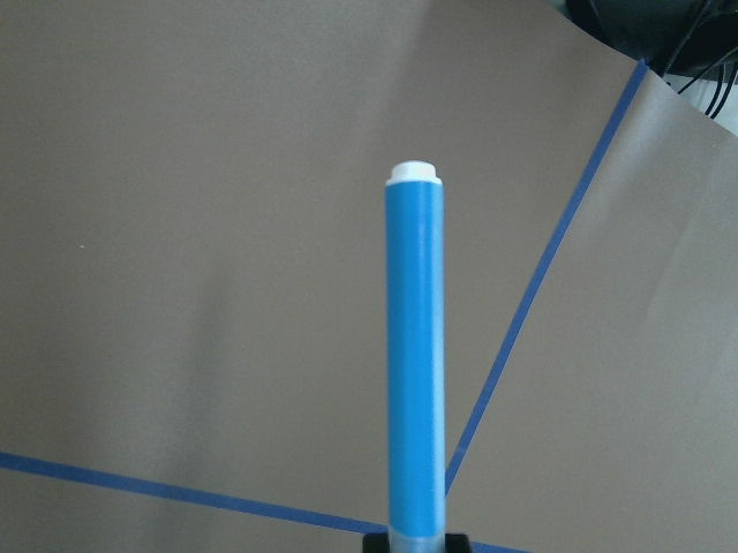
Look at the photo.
Q1. Which is the closer of the two, the spot at pixel (106,210) or the spot at pixel (537,168)?
A1. The closer one is the spot at pixel (106,210).

Q2. Depth reading at the spot at pixel (459,506)?
A2. That's 43 cm.

Q3. the depth at the spot at pixel (626,434)?
A3. 47 cm from the camera.

Q4. Please tell me whether the spot at pixel (725,522) or the spot at pixel (432,528) is farther from the camera.
A4. the spot at pixel (725,522)

Q5. Compute the depth of the spot at pixel (117,121) in camera coordinates.
A5. 30 cm or so.

Q6. What's the distance between the spot at pixel (537,168) and the spot at pixel (117,121)?
A6. I get 28 cm.

Q7. Any idea how far the spot at pixel (432,528) is from the spot at pixel (725,522)?
A7. Straight line: 57 cm.

